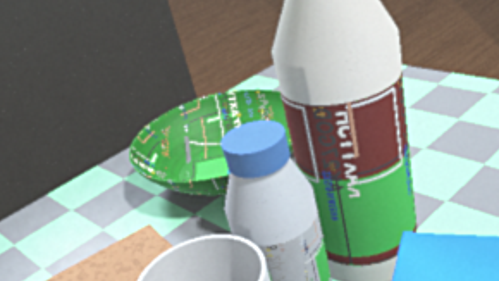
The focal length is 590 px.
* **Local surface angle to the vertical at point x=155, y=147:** 41°
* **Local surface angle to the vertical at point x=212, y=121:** 45°
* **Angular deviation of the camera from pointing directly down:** 63°
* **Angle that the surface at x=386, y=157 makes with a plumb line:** 0°
